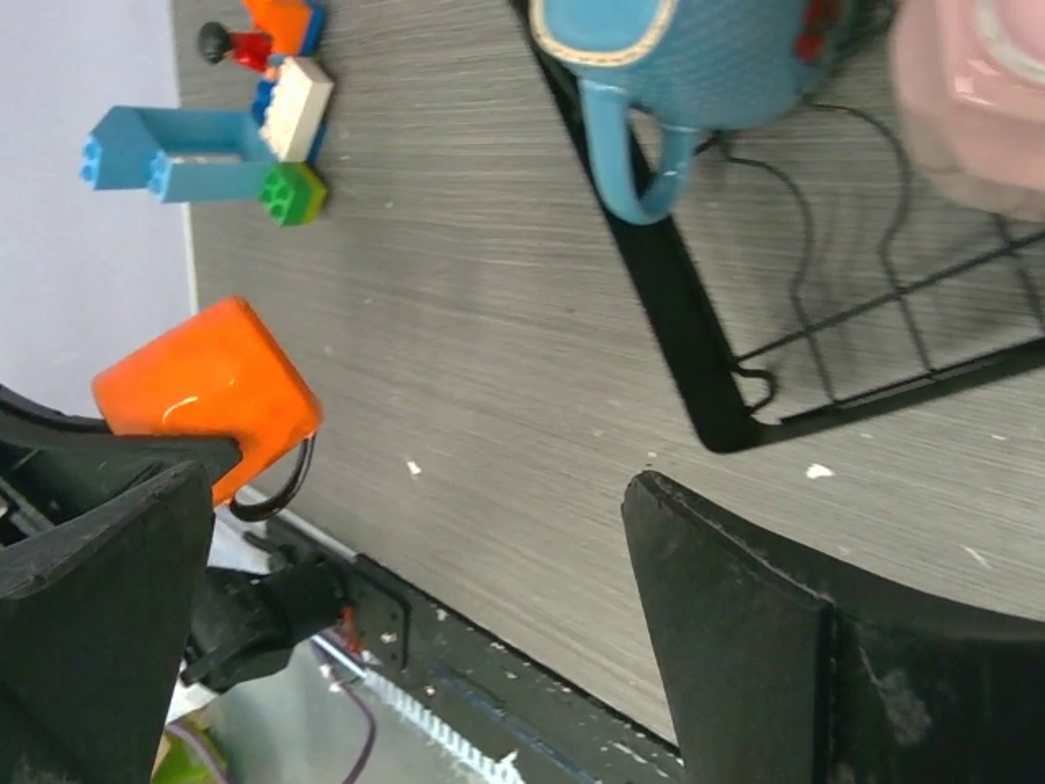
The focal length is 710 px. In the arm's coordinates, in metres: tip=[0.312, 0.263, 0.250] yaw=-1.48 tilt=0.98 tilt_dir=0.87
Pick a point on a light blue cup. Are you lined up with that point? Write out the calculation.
Light blue cup: pixel (711, 64)
Where the gripper would land if it went straight down: (807, 352)
Offset right in the image ≈ -0.004 m
Offset up in the image ≈ 0.102 m
Image right, in the arm's axes = (cos(yaw), sin(yaw)) = (cos(-1.48), sin(-1.48)) = (0.091, -0.996)
Image up, in the arm's axes = (-sin(yaw), cos(yaw)) = (0.996, 0.091)
Move = offset right × image right + offset up × image up = -0.004 × (0.091, -0.996) + 0.102 × (0.996, 0.091) = (0.101, 0.013) m
Target = tip + move = (0.312, 0.263) + (0.101, 0.013) = (0.413, 0.276) m
Length of the move = √(0.101² + 0.013²) = 0.102 m
Lined up (within 0.02 m)? 0.102 ≥ 0.02, so no
